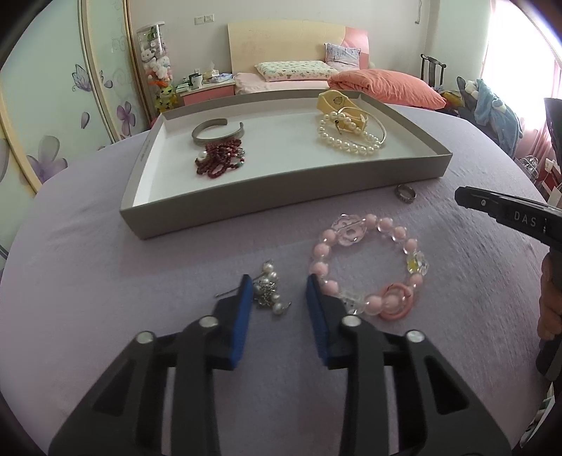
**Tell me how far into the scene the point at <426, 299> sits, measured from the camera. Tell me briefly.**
The distance between the lens and the point at <426, 299> is 119mm.

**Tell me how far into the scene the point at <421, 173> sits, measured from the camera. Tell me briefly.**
The distance between the lens and the point at <421, 173> is 184mm.

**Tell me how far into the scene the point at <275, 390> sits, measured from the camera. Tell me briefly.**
The distance between the lens and the point at <275, 390> is 91mm.

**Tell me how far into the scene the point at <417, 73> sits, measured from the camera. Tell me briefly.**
The distance between the lens and the point at <417, 73> is 1998mm.

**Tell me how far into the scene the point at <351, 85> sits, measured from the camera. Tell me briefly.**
The distance between the lens and the point at <351, 85> is 1132mm.

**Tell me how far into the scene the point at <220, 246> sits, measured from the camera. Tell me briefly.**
The distance between the lens and the point at <220, 246> is 148mm.

